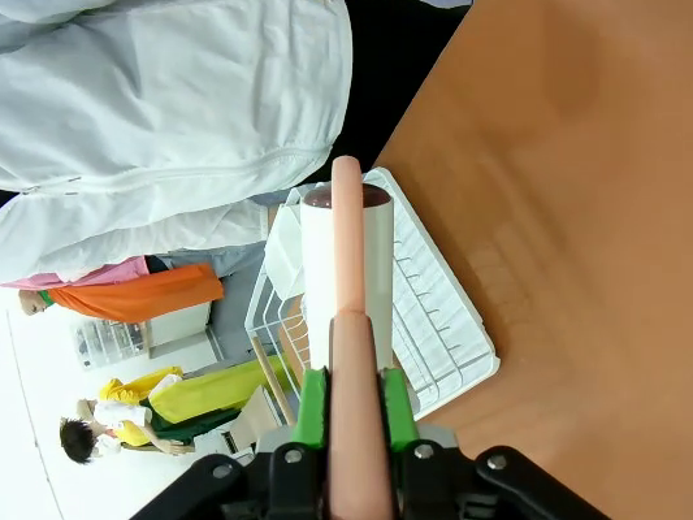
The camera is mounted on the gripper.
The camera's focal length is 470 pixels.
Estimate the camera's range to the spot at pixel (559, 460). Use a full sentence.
In camera coordinates, the spot at pixel (559, 460) has a depth of 0.473 m.
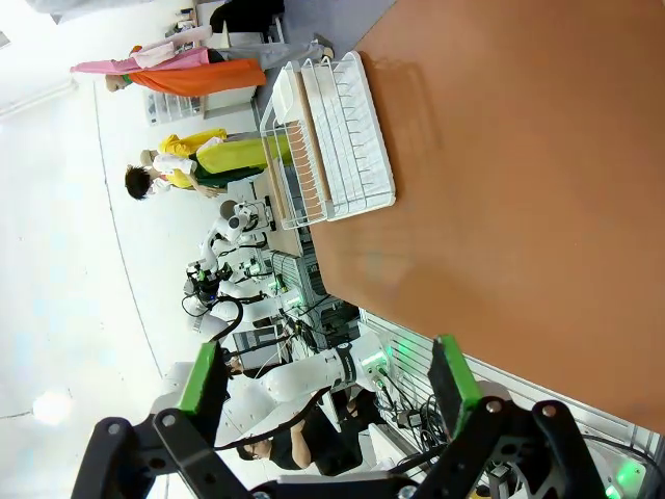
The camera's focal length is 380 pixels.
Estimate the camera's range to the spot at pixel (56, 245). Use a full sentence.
In camera coordinates, the spot at pixel (56, 245) has a depth of 4.138 m.
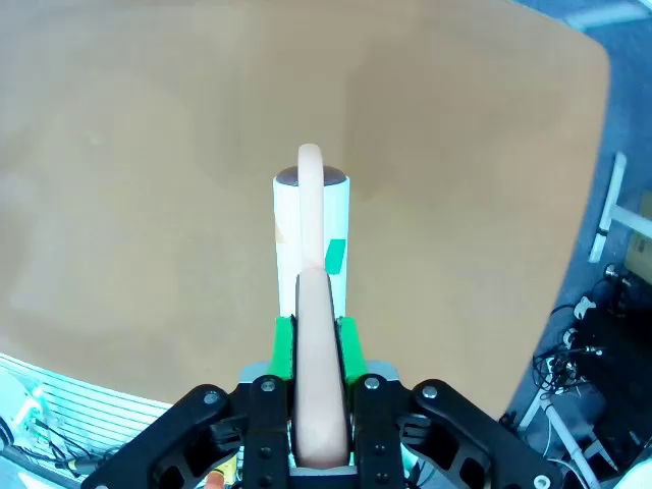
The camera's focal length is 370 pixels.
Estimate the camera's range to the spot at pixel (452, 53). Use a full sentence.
In camera coordinates, the spot at pixel (452, 53) has a depth of 0.328 m.
